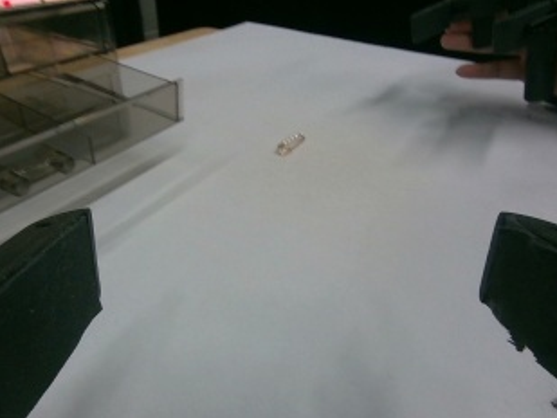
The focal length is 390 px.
Order the spot at pixel (489,285) and the short bar located at (289,145) by distance to the camera: which is closest?
Answer:
the spot at pixel (489,285)
Measure how far the short bar located at (289,145) and the spot at pixel (4,323) are from each other. Give it in millimetres.
Answer:
281 millimetres
how far is the spot at pixel (493,263) from the spot at pixel (489,285) in real life
Give it in millimetres.
Answer:
5 millimetres
Depth reading at the spot at pixel (44,258) (millimetres)?
Answer:
69 millimetres
Determine the distance from the spot at pixel (433,190) to the spot at pixel (350,224). Give it in millimetres.
Answer:
81 millimetres
